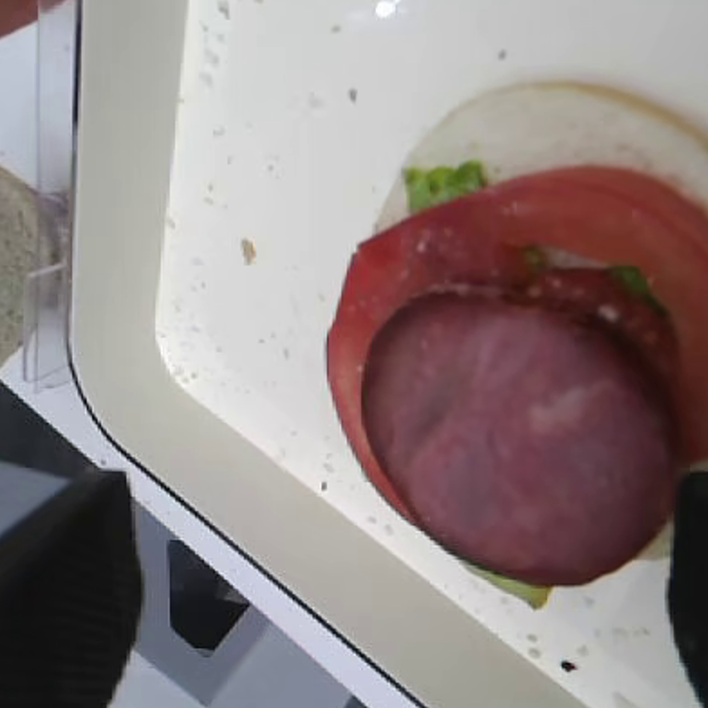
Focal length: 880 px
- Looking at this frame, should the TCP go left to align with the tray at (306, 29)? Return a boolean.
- true
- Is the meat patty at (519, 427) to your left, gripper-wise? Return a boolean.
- false
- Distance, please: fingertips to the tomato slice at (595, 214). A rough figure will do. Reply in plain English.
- Around 61 mm to the tomato slice at (595, 214).
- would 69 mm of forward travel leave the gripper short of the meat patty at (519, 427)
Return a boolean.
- false
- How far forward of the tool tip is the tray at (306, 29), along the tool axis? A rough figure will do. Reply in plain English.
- I'd say 106 mm.
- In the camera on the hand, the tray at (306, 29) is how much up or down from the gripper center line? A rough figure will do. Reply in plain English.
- Roughly 57 mm up.
